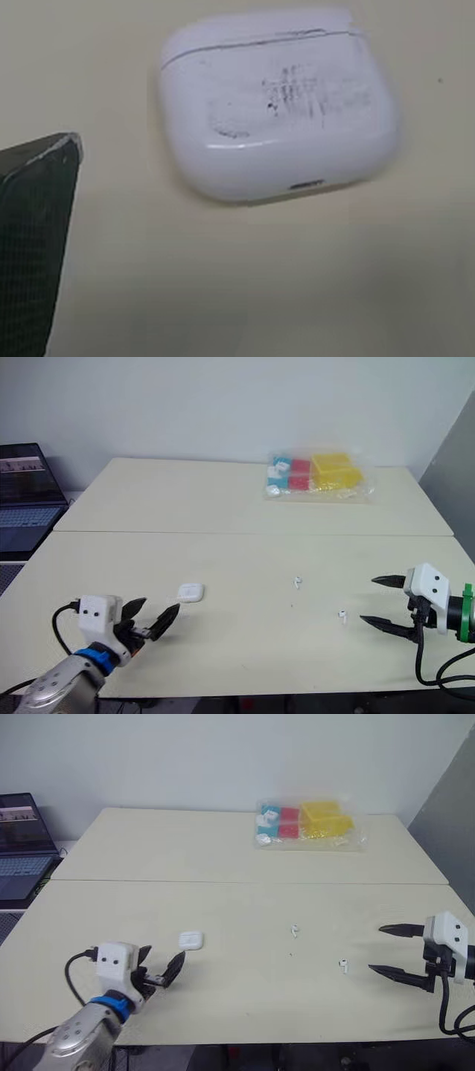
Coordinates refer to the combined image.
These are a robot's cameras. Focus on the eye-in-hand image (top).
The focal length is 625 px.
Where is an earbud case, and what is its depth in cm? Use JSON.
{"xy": [276, 108], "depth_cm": 12.3}
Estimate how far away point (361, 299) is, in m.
0.118
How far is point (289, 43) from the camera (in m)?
0.133
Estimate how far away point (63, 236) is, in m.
0.091
